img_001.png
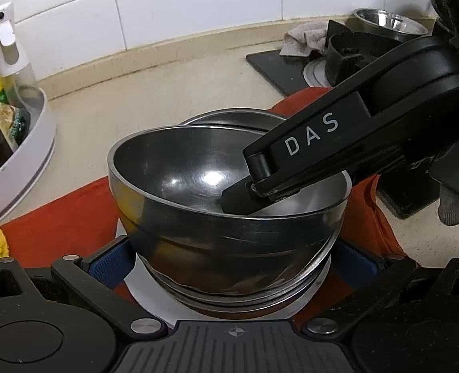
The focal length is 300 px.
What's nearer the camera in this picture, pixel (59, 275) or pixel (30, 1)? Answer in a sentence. Pixel (59, 275) is closer.
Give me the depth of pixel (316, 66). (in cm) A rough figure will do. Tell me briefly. 46 cm or so.
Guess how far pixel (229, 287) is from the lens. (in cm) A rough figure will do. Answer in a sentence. I'd say 10 cm.
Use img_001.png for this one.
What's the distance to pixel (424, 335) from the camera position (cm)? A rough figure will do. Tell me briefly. Close to 5 cm.
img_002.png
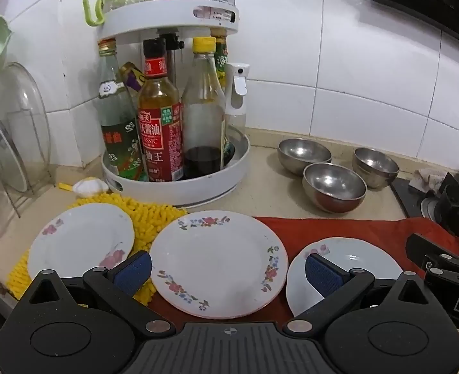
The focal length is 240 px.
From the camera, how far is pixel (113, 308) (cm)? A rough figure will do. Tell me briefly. Maybe 6 cm.
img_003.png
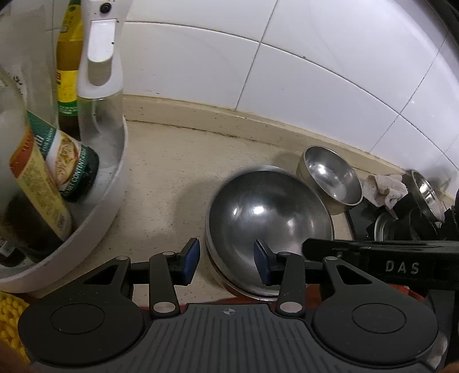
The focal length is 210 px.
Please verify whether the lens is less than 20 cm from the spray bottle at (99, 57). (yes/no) Yes.
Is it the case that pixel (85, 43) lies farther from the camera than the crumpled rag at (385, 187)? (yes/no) No.
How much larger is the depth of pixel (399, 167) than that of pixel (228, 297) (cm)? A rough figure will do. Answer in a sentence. It's 23 cm farther away.
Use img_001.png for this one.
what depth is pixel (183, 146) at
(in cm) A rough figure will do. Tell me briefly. Around 16 cm.
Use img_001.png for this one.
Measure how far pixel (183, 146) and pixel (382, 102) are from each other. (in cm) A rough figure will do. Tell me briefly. Roughly 11 cm.
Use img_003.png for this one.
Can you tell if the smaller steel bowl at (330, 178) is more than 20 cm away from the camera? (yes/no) Yes.
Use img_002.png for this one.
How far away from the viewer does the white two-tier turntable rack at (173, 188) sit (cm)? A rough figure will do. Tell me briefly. Looks like 35 cm.
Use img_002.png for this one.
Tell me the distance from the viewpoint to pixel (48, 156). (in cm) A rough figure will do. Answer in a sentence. Pixel (48, 156) sits about 41 cm away.
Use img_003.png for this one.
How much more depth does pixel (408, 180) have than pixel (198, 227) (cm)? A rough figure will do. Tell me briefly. Just about 18 cm.
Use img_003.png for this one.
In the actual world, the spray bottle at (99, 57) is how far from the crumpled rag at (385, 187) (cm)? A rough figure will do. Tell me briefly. About 47 cm.
